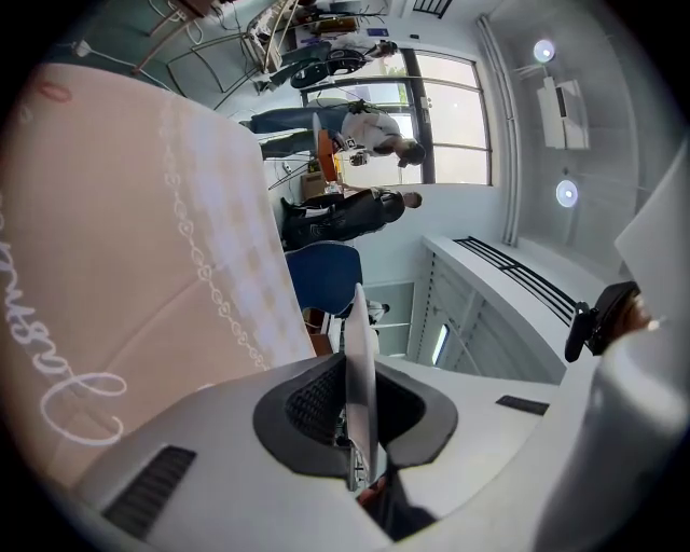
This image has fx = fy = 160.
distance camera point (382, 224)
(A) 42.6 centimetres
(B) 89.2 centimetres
B
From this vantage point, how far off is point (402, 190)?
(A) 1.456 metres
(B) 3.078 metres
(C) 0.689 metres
B
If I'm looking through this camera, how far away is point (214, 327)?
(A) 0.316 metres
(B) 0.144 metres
B
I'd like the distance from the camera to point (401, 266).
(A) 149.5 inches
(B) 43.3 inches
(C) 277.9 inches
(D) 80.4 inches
A
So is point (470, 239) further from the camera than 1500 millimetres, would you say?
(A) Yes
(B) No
A
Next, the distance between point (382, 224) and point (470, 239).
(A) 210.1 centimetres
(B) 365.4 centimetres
B
